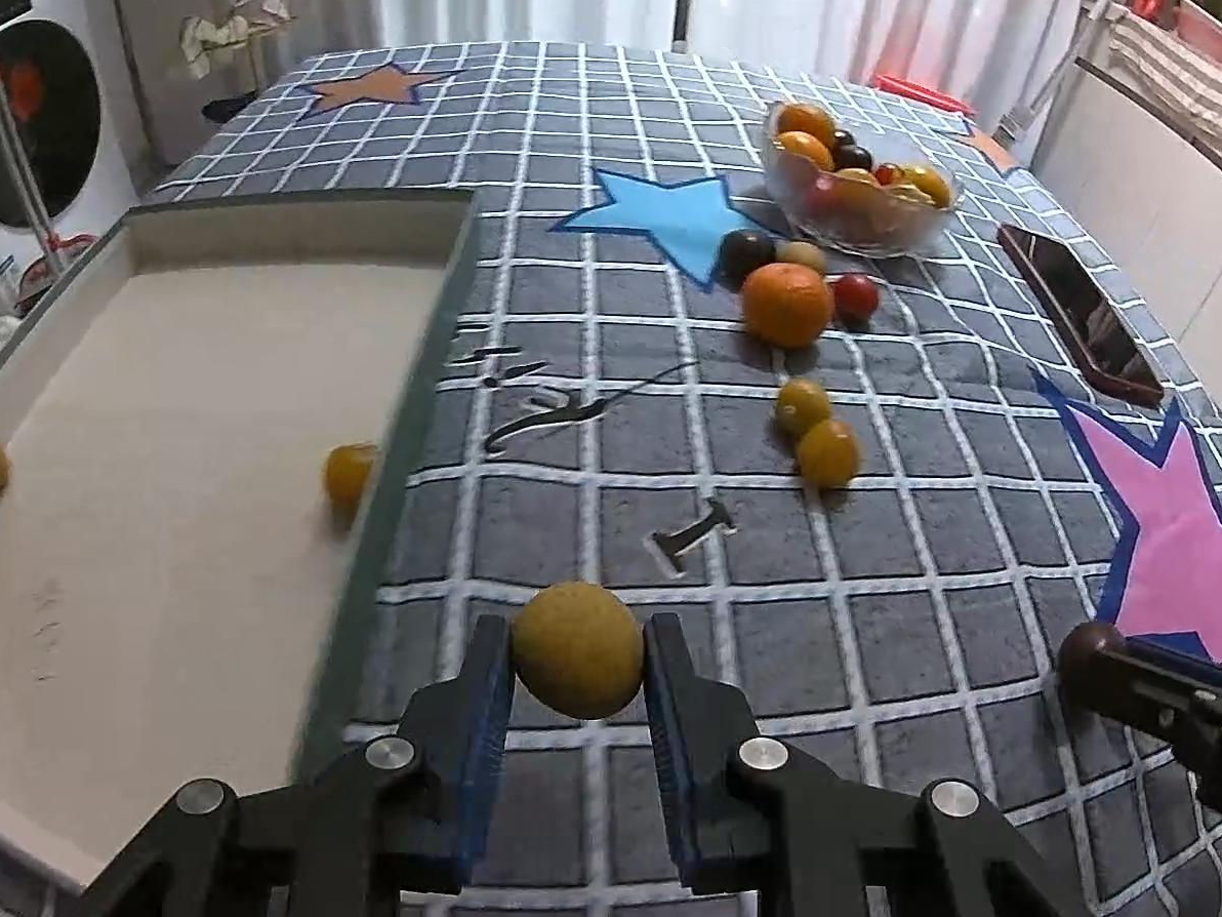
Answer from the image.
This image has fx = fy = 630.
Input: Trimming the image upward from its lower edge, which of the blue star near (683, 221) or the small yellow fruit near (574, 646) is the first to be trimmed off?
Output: the small yellow fruit
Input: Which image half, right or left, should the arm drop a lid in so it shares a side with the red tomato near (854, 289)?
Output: right
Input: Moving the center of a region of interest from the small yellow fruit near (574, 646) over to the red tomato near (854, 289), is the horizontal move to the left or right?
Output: right
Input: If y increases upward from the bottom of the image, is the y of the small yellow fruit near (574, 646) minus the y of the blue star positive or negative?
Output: negative
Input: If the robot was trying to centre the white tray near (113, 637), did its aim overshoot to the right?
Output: yes
